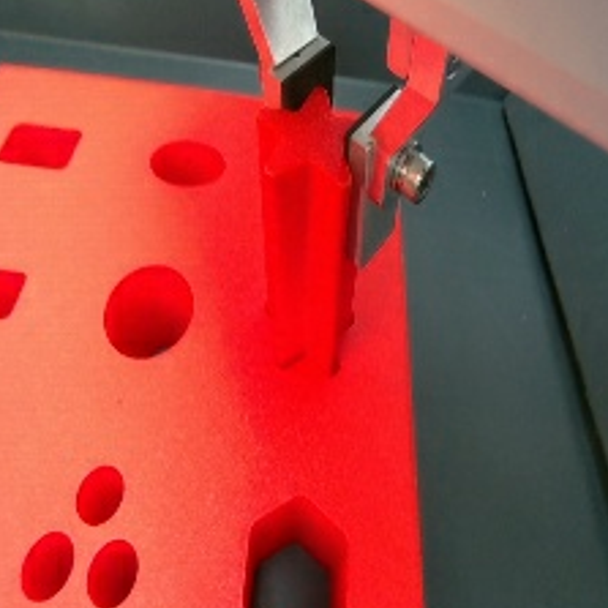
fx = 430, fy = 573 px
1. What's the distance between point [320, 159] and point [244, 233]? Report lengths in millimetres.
89 mm
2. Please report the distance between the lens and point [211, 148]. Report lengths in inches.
8.9 in
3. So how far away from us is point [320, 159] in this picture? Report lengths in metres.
0.117 m
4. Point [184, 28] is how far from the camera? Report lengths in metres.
0.340 m
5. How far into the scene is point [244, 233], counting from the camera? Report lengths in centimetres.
20.0 cm
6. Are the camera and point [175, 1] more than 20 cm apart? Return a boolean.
true
